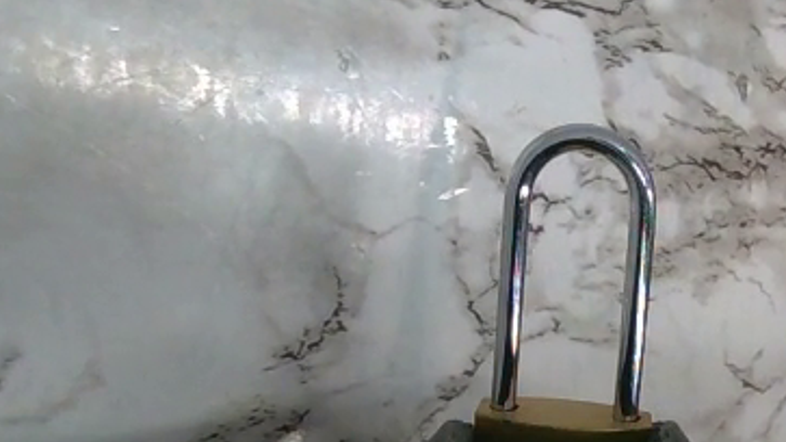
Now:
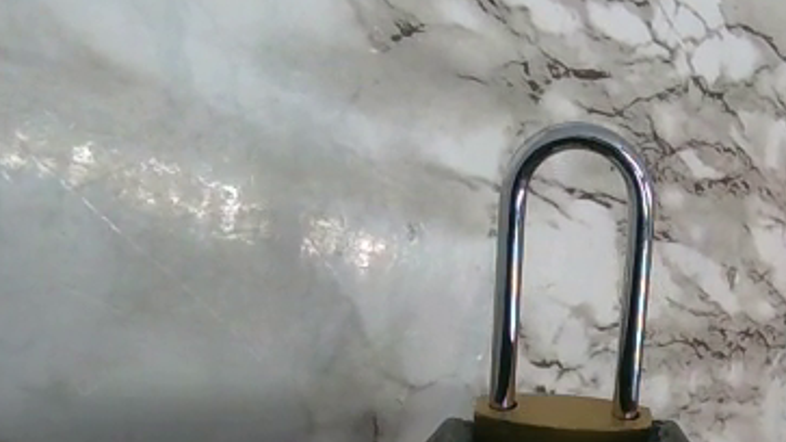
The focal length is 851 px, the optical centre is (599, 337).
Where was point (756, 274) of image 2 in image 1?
[773, 81]
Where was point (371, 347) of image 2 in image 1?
[317, 193]
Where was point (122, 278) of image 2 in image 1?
[7, 137]
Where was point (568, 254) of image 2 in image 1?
[538, 74]
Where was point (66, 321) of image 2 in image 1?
out of view
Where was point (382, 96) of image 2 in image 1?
out of view
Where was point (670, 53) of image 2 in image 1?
out of view
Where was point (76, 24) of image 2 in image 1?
out of view
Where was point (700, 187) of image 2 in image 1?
out of view
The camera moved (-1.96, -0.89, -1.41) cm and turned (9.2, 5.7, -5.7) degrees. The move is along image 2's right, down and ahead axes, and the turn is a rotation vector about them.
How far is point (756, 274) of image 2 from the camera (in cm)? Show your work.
Same point in image 1: (773, 81)
Lens distortion: small
Without the rotation = (773, 81) rotated by (-9.2, -5.7, 5.7) degrees = (699, 240)
Shift in x = 699 - 756 = -57 px
Pixels from centre = 699 - 599 = 100 px
Depth = (focal length * move right - pixels from centre * move ahead) / shift = (851 * (-1.96) - 100 * (-1.41)) / (-57) = (-1667.96 - (-141)) / (-57) = -1526.96 / (-57) = 26.8 cm
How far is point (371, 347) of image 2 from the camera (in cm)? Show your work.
Same point in image 1: (317, 193)
Lens distortion: small
Without the rotation = (317, 193) rotated by (-9.2, -5.7, 5.7) degrees = (235, 296)
Shift in x = 235 - 371 = -136 px
Pixels from centre = 235 - 599 = -364 px
Depth = (focal length * move right - pixels from centre * move ahead) / shift = (851 * (-1.96) - (-364) * (-1.41)) / (-136) = (-1667.96 - 513.24) / (-136) = -2181.2 / (-136) = 16.0 cm
